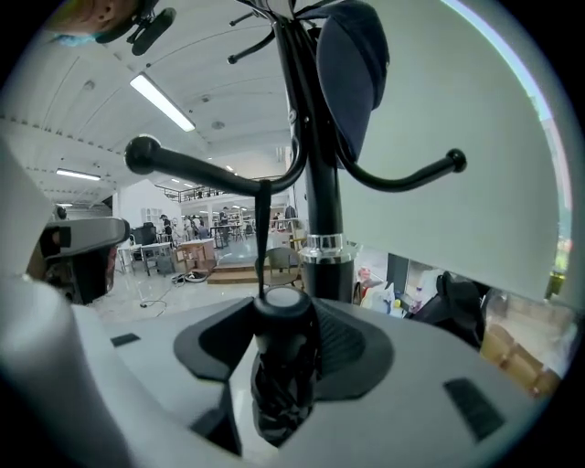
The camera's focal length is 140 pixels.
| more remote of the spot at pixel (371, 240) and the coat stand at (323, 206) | The spot at pixel (371, 240) |
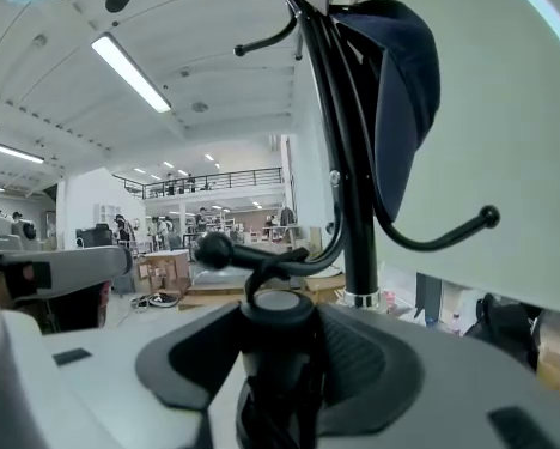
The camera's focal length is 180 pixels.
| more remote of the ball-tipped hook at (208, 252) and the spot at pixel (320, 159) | The spot at pixel (320, 159) |
